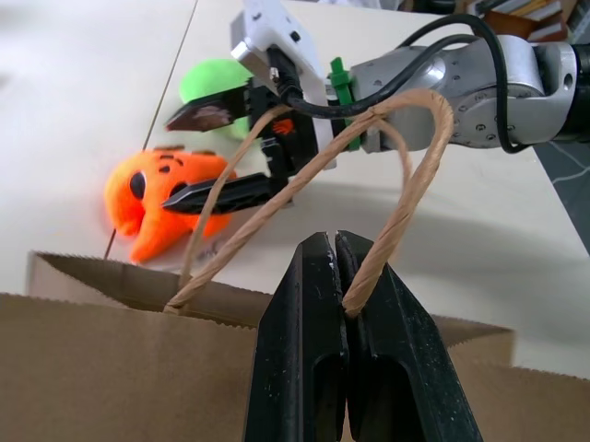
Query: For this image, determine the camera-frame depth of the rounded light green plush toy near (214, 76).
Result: 305 mm
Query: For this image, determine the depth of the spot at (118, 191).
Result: 262 mm
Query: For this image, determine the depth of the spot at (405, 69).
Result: 212 mm
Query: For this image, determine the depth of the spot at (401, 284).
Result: 71 mm
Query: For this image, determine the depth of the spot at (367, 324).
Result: 60 mm
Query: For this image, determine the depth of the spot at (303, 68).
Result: 192 mm
